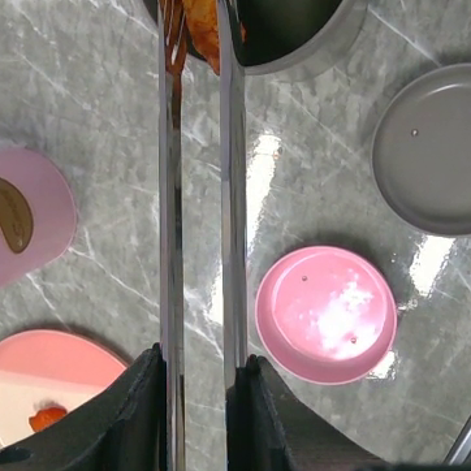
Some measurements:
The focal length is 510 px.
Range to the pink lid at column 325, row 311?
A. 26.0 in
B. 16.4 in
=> B.
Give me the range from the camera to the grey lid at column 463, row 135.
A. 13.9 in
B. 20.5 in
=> A.
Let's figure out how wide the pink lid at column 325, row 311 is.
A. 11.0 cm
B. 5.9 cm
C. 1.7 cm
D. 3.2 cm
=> A.
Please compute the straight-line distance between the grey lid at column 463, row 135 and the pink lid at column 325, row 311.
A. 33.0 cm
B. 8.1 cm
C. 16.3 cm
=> C.
